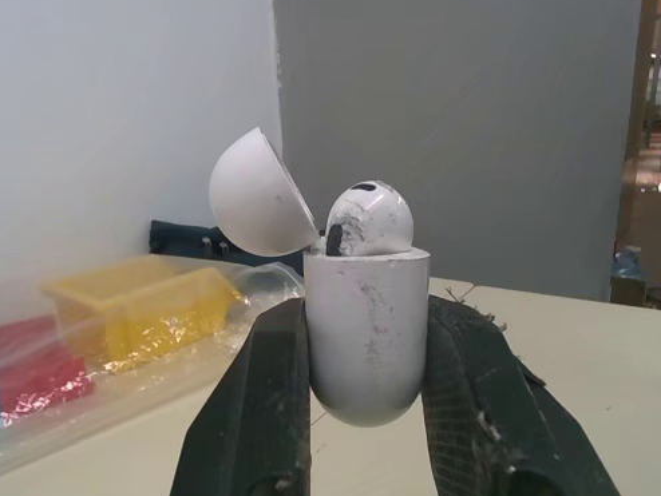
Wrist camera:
The vector from the white earbud case seen at (363, 329) to the spot at (534, 384) has a length of 0.025m.
The vector from the spot at (272, 39) to the spot at (186, 344) has a length of 0.603m.
The vector from the spot at (80, 393) to the spot at (287, 357) has a length of 0.409m.
